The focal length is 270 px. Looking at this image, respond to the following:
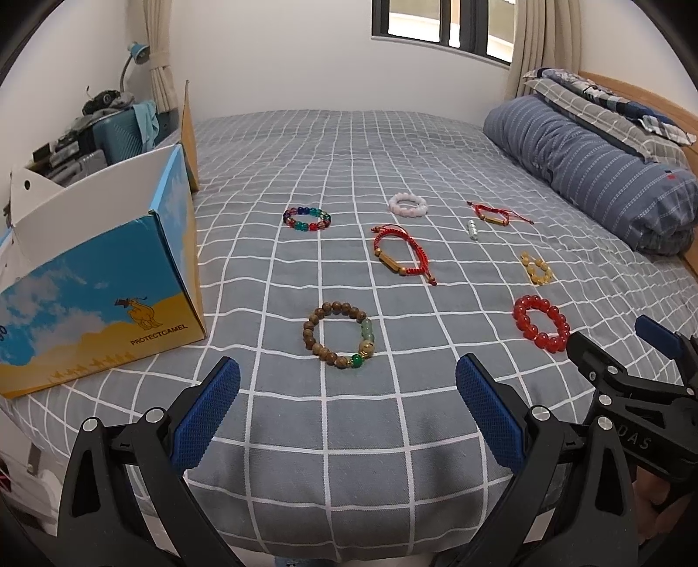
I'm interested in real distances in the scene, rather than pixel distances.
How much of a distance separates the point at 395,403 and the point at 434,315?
0.302ft

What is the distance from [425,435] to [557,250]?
14.53 inches

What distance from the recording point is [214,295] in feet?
0.77

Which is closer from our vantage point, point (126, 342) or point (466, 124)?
point (126, 342)

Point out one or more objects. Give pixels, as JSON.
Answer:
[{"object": "open blue-and-yellow cardboard box", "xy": [100, 279]}]

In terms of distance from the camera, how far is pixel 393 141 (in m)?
0.80

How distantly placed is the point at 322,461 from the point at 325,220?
0.28 metres

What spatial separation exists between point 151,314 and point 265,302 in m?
0.10

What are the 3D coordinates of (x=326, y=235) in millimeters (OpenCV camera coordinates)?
(-24, -59, 308)

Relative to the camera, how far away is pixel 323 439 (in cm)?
14.3

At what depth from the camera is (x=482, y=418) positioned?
8.1 centimetres

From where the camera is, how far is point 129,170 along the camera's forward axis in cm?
24.2

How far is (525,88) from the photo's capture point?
2.545 feet

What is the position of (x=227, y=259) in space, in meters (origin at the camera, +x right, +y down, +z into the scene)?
(-0.129, -0.029, 0.269)

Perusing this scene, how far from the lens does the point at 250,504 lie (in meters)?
0.11

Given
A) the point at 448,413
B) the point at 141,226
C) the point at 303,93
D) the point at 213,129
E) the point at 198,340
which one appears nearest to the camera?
the point at 141,226

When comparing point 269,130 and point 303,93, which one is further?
point 303,93

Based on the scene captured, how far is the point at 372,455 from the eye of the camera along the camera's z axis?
13.5cm
